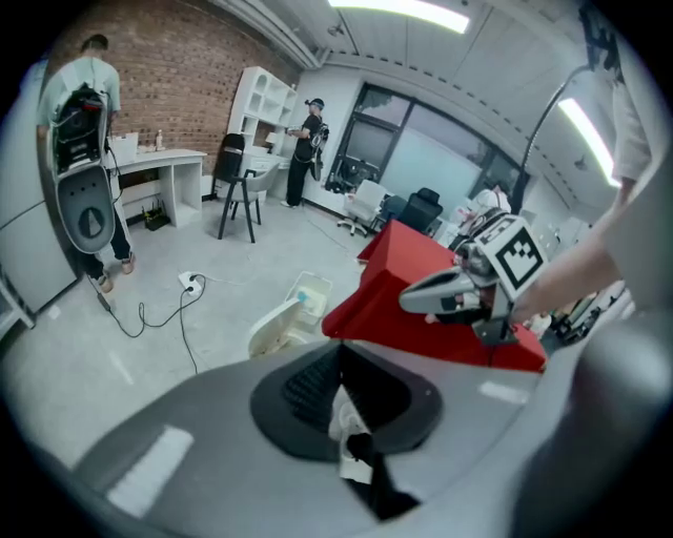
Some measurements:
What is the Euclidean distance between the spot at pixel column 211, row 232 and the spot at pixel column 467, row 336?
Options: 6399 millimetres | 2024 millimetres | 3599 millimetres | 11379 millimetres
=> 2024 millimetres
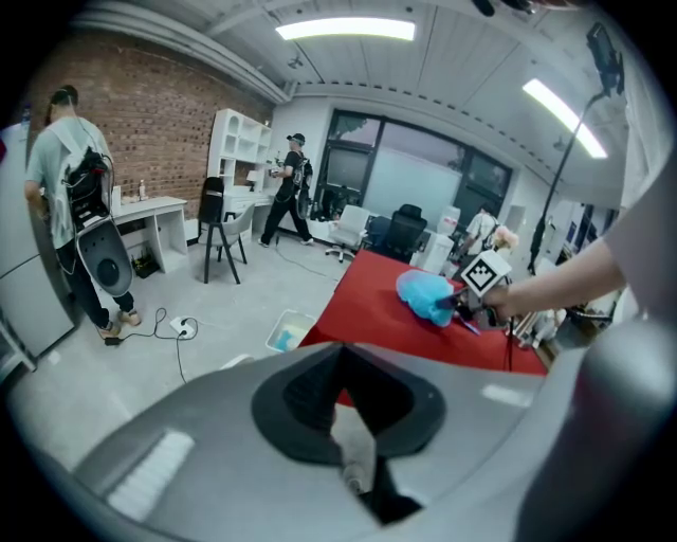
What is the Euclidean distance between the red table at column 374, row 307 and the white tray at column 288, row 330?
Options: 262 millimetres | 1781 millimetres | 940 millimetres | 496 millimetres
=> 940 millimetres
